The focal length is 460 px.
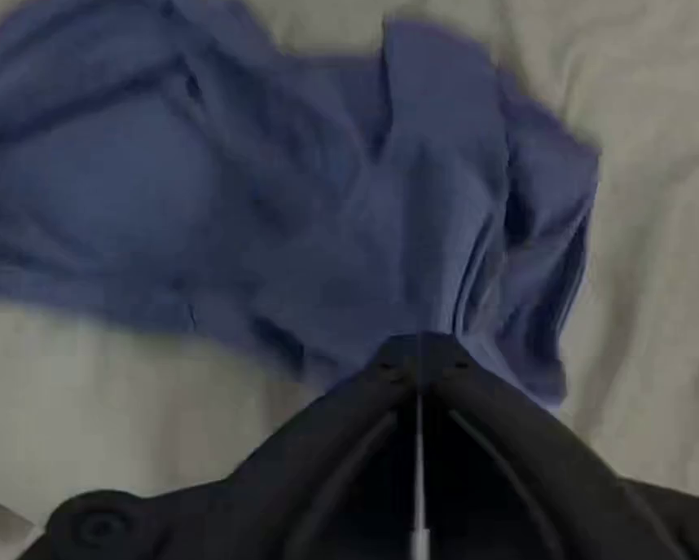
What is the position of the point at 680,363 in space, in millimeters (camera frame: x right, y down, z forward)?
(151, 50, 183)

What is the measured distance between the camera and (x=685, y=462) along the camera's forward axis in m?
0.168

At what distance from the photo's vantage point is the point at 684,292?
0.192 metres

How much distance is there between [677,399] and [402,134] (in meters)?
0.187

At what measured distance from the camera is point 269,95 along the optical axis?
9.37 inches

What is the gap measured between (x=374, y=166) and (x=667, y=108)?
18.9 centimetres

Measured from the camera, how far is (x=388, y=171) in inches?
8.52

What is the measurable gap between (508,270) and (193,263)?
0.150 m

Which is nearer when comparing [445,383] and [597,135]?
[445,383]

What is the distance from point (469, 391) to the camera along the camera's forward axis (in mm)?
89

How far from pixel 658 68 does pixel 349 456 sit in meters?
0.303

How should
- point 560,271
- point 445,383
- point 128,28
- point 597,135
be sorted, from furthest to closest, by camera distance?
point 128,28 → point 597,135 → point 560,271 → point 445,383

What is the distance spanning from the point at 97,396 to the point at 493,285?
195 mm

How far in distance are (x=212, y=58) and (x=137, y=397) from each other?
199 mm

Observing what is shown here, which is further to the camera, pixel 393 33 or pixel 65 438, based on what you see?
pixel 393 33

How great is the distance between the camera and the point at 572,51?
24.4 cm

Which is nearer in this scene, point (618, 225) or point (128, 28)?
point (618, 225)

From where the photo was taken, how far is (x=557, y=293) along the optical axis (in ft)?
0.649

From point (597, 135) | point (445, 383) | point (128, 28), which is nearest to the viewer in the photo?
point (445, 383)

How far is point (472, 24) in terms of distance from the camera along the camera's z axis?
10.12 inches

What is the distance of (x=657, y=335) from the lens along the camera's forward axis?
18.9cm

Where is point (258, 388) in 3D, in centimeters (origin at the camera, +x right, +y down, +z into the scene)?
(-4.0, 4.9, 20.4)

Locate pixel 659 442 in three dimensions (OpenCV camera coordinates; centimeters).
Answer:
(13.2, 8.3, 17.3)
